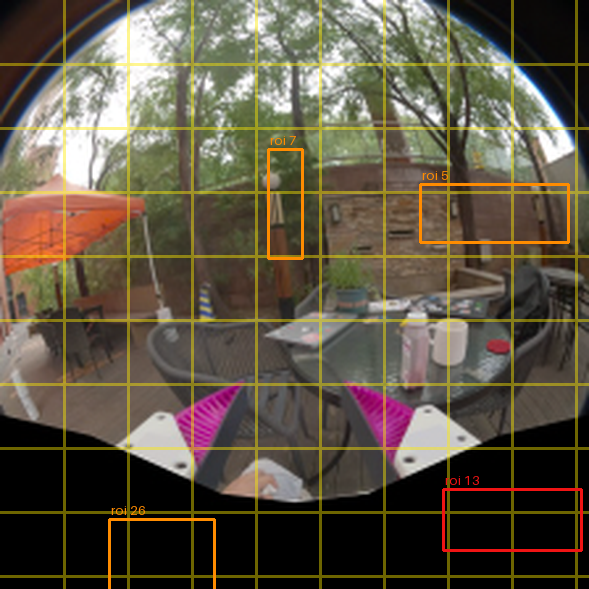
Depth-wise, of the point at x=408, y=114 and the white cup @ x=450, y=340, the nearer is the white cup @ x=450, y=340.
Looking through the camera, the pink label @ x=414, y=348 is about 0.39 meters away.
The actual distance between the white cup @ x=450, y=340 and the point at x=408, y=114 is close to 4.69 meters.
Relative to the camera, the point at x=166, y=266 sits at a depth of 3.31 meters.
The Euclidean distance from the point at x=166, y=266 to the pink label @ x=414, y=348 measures 3.77 meters.
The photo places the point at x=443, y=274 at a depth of 3.39 meters.
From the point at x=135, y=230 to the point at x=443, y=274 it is 5.34 meters.
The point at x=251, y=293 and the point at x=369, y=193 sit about 2.55 meters from each other.
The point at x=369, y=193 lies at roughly 3.44 meters from the camera.
